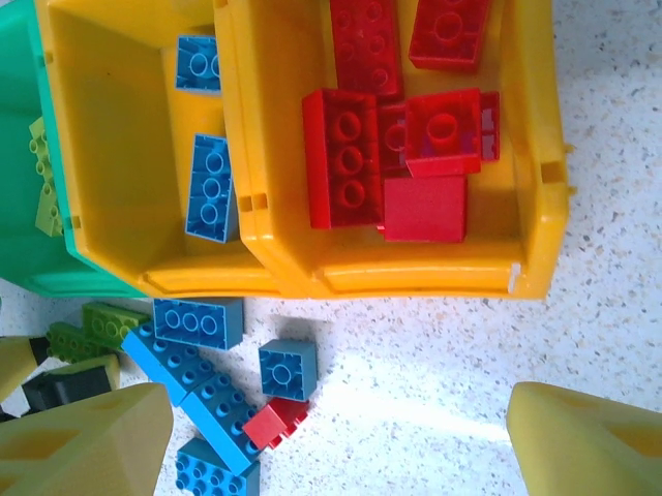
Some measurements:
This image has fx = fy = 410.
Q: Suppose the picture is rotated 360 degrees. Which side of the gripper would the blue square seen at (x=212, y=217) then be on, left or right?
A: left
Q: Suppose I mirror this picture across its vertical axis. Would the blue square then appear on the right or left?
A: right
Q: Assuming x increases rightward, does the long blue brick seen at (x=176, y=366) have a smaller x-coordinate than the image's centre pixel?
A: yes
